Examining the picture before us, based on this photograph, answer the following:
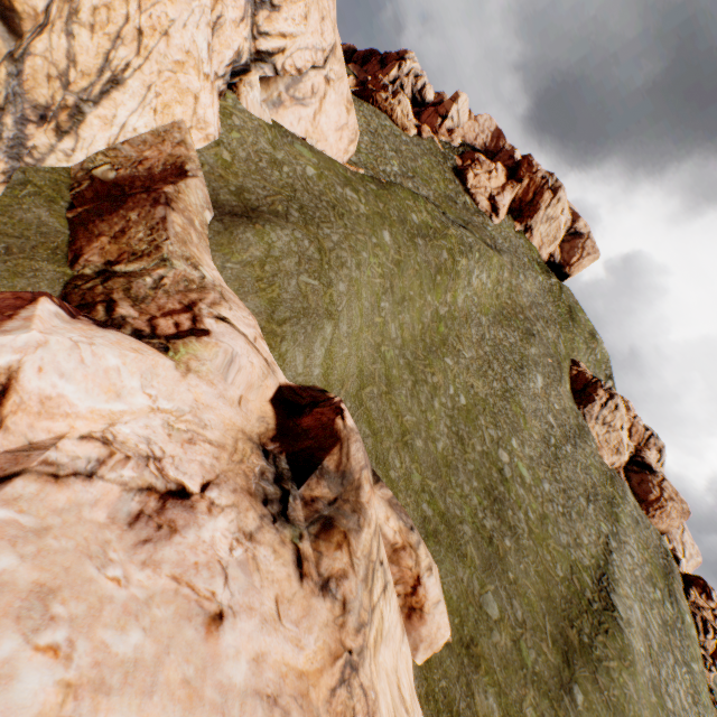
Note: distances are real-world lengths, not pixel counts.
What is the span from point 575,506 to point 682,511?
2736 cm

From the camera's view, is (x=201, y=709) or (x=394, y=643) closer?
(x=201, y=709)

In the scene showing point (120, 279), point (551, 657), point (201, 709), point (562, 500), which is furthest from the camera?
point (562, 500)

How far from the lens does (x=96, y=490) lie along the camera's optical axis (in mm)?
7125

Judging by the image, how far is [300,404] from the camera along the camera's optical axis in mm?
15180

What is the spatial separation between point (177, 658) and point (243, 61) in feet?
83.5

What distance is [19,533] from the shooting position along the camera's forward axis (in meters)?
5.25

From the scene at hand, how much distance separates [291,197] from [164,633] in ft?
67.3

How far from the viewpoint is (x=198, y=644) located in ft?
20.4

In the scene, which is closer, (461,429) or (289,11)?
(289,11)

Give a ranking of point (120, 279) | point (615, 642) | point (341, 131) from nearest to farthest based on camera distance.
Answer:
point (120, 279) → point (615, 642) → point (341, 131)

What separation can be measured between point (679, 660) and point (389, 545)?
3721 centimetres

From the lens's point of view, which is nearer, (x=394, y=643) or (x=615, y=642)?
(x=394, y=643)

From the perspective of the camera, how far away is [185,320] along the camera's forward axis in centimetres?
1151

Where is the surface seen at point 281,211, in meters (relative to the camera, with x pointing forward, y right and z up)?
(19.50, -4.17, 8.01)

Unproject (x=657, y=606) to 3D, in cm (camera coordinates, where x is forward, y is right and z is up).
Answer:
(3344, 2785, -2315)

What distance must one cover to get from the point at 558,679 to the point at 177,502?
2202 centimetres

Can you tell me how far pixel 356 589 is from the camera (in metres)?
10.3

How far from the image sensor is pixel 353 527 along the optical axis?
11531mm

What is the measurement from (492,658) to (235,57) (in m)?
32.5

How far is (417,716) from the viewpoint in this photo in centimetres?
1137

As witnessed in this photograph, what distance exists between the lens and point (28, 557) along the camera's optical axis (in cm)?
502

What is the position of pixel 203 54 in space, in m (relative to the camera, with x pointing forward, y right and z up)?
(16.08, -6.96, 13.64)
